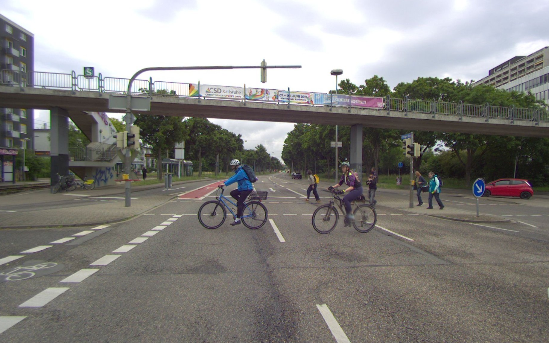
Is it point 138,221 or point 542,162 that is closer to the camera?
point 138,221

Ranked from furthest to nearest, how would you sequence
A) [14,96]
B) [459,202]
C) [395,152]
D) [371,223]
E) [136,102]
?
[395,152], [14,96], [459,202], [136,102], [371,223]

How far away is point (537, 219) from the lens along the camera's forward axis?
999cm

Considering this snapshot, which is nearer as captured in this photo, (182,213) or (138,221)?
(138,221)

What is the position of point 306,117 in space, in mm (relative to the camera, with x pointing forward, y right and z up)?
(20583, 2262, 3636)

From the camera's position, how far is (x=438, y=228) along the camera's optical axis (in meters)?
7.89

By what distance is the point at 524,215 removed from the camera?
11034mm

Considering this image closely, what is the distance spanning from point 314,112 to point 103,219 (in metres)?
15.3

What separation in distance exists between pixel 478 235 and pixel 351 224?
9.95 ft

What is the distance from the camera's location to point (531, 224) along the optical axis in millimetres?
8935

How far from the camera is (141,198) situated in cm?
1365

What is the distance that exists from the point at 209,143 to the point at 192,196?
3662 centimetres

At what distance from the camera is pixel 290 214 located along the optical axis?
10.2 metres

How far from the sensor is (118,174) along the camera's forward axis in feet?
38.2

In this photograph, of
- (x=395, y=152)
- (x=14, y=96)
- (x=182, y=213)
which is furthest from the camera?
(x=395, y=152)

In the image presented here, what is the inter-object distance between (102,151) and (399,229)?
70.7 feet

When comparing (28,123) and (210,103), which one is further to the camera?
(28,123)

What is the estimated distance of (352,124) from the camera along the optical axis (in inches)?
851

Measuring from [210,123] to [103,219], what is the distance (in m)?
40.9

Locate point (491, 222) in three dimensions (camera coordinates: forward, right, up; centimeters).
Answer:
(922, 681, -154)

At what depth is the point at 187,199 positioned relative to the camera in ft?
45.8

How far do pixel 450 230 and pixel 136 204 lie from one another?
1062cm

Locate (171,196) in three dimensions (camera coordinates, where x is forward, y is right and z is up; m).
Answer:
(14.88, -5.21, -1.22)
